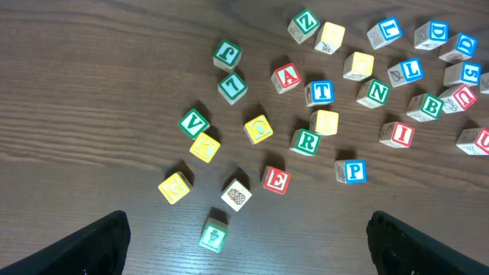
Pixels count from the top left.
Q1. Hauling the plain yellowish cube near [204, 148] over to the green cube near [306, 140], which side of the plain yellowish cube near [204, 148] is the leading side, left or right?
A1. Right

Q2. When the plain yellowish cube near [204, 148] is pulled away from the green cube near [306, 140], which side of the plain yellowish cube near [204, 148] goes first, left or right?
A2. Left

